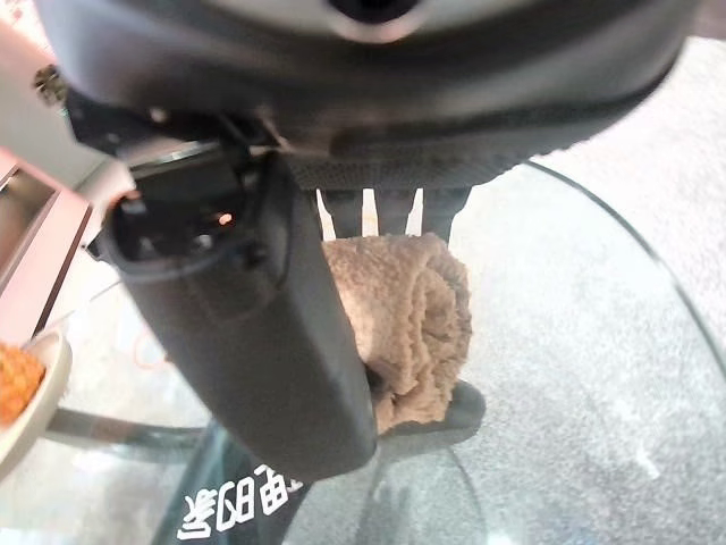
point column 228, row 421 distance from lens: 7.5 cm
range point column 330, row 439 to point column 539, row 503: 45.0 cm
depth reading for point column 330, row 439: 8.6 cm
farther from camera (point column 556, row 243 vs point column 539, row 503): point column 556, row 243
depth at point column 178, row 357: 6.5 cm
